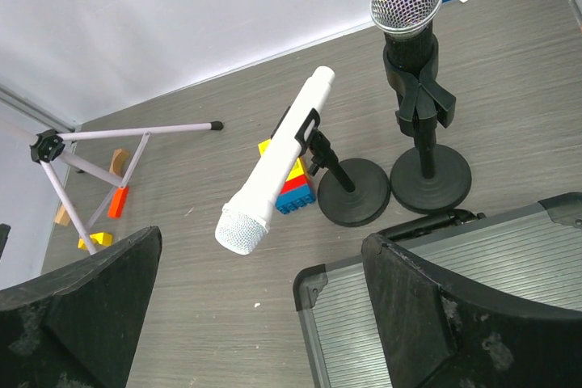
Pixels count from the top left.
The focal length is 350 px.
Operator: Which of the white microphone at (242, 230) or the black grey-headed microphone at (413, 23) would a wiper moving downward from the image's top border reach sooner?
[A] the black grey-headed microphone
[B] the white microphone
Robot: A
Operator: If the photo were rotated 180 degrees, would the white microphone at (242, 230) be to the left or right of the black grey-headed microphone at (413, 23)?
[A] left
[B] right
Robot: B
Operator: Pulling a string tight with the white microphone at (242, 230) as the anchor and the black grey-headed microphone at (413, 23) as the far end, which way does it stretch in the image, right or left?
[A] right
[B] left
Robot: A
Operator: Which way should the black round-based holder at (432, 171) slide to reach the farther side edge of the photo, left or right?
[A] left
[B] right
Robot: A
